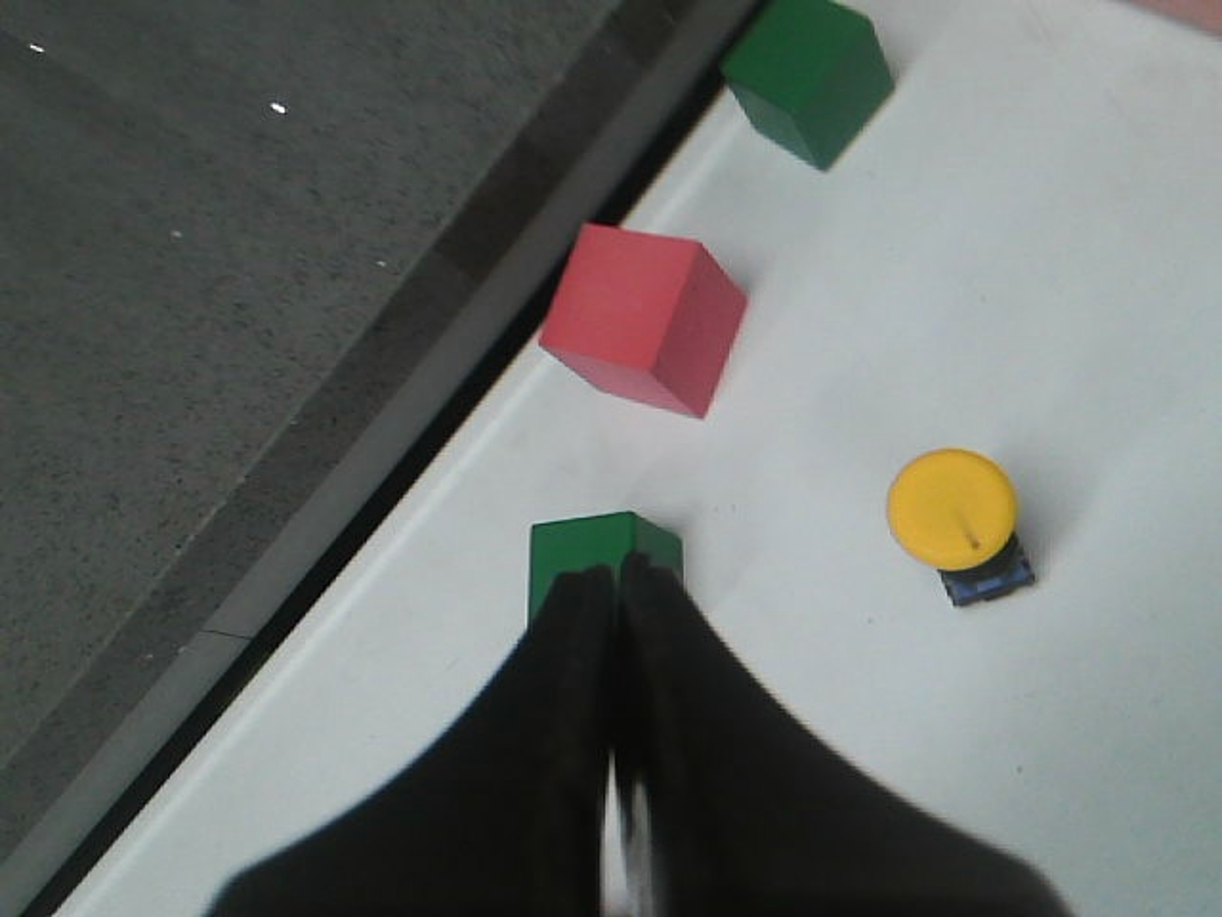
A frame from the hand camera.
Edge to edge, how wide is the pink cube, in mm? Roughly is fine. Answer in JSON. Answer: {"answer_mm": 81}
